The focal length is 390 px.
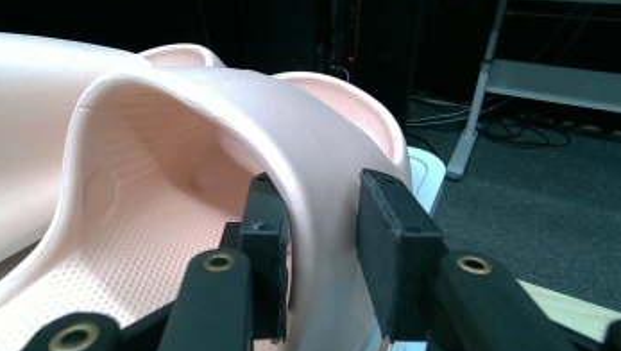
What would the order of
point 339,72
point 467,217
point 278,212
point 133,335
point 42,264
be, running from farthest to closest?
point 339,72 > point 467,217 > point 42,264 > point 278,212 > point 133,335

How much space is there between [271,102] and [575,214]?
169.8cm

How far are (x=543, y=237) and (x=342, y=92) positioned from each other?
4.744 feet

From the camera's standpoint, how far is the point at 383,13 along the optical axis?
1.659 metres

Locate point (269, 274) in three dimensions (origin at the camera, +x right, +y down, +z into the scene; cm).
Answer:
(-0.8, 1.9, 7.6)

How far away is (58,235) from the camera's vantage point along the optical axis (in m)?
0.143

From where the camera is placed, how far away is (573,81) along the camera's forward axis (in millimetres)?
1631

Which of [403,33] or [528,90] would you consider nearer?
[403,33]

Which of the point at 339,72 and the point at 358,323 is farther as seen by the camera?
the point at 339,72

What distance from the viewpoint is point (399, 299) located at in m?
0.078

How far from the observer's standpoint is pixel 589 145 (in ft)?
6.095

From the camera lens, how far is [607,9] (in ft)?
5.097

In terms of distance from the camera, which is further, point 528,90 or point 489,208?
point 528,90

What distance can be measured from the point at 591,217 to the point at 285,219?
5.663ft

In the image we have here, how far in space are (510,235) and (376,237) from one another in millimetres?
1495

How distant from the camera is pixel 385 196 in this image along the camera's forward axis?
0.092 meters

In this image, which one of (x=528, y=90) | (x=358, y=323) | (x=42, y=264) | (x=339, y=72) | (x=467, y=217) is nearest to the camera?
(x=358, y=323)

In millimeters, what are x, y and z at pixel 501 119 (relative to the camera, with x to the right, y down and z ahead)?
(972, -288, 2045)

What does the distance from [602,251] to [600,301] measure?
0.729 ft

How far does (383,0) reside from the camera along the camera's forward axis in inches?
63.96

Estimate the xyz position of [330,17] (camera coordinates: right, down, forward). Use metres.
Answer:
(0.089, -0.745, 1.828)

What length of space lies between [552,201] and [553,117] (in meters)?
0.671

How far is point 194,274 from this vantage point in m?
0.066
